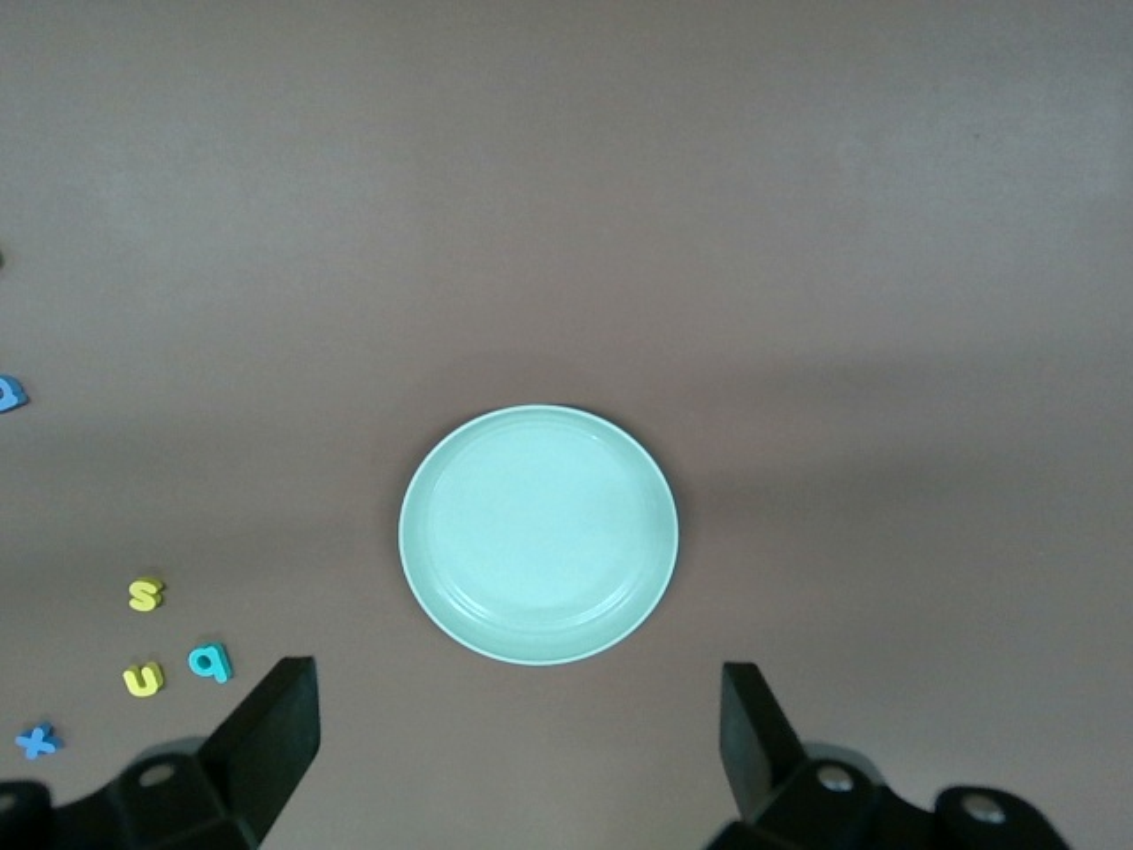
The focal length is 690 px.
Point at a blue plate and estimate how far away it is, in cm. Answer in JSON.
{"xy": [540, 514], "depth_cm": 50.8}
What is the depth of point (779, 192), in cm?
45.8
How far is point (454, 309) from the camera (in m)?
0.473
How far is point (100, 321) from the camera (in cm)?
46.9
